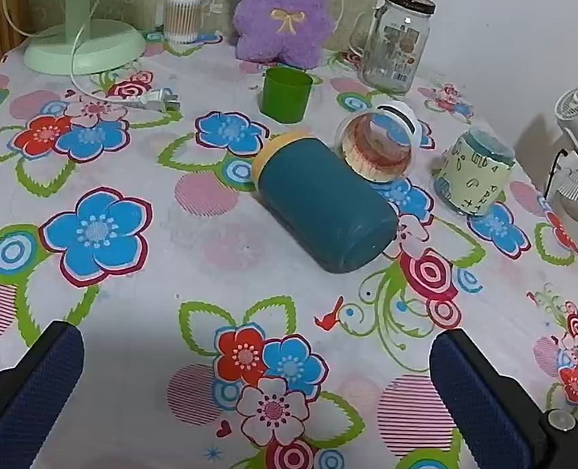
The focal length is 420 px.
Point [177, 439] and point [182, 213]: how much farther off is the second one? Roughly is fine. Answer: approximately 0.12 m
How far does point [148, 397] sit from point [182, 213]? Roughly is fine. Answer: approximately 0.15 m
What's the camera's distance to point [344, 452]? Roughly is fine. Answer: approximately 0.21 m
Please estimate how far point [46, 69] lies from point [177, 439]. Roughly is fine. Answer: approximately 0.46 m
Please estimate how far point [311, 71] lies from point [338, 407]. Roughly is fine. Answer: approximately 0.47 m
point [46, 69] further than 0.3 m from cam Answer: yes
Need depth of point [338, 407] from the camera. Roughly is fine. Answer: approximately 0.23 m
Point [148, 397] or point [311, 71]: which one is farther away from the camera? Answer: point [311, 71]
